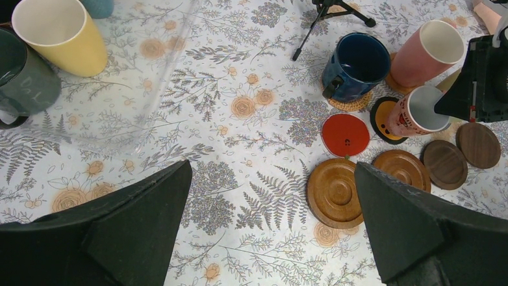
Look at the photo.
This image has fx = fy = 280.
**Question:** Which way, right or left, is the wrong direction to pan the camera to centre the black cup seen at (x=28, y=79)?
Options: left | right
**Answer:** right

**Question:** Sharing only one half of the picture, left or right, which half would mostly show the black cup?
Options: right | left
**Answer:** left

